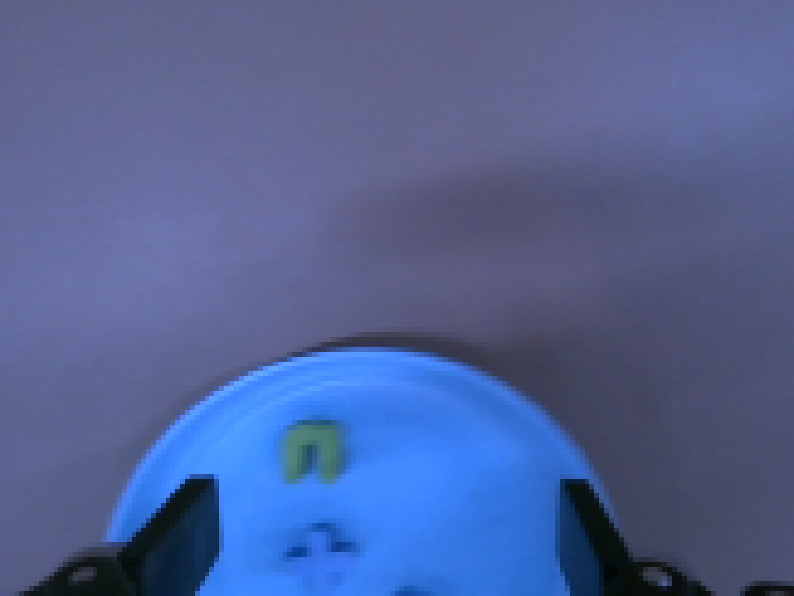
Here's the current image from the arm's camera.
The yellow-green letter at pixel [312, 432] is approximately 3 cm in width.
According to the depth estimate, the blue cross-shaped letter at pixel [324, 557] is 24 cm from the camera.
